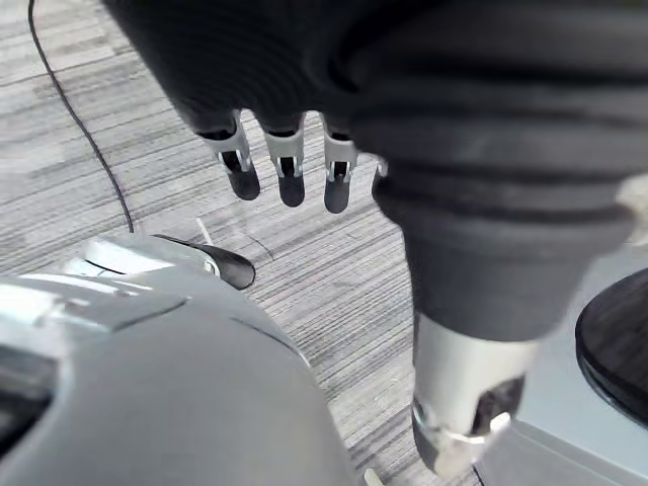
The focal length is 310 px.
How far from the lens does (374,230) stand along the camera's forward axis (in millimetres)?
620

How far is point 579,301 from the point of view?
57.1 cm

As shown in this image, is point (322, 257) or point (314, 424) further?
point (322, 257)

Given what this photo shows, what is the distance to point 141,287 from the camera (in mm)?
152

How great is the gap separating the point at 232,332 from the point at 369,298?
0.491m

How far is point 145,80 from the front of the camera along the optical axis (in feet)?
1.714

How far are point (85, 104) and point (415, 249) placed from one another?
2.111 feet

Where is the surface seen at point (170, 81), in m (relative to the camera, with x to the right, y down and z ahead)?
(-0.038, -0.040, 0.073)

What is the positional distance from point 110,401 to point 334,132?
4.79 inches

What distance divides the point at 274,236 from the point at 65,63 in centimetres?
43.3

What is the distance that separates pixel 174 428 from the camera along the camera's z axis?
7.4 centimetres

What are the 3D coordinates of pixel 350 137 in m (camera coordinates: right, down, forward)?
(0.004, -0.024, 0.064)

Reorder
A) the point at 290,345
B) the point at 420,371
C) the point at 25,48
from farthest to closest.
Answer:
1. the point at 25,48
2. the point at 290,345
3. the point at 420,371

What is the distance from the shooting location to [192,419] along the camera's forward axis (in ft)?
0.257

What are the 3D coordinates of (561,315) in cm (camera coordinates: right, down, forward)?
(5.0, 1.4, 6.6)

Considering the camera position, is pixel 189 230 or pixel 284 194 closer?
pixel 284 194

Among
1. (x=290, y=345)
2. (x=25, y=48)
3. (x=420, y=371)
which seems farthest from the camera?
(x=25, y=48)

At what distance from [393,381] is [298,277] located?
0.279m

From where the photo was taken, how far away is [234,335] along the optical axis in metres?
0.128

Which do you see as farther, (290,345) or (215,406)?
(290,345)

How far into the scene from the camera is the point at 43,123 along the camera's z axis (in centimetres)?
47.7

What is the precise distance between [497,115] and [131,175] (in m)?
0.589

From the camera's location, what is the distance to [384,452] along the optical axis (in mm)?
587
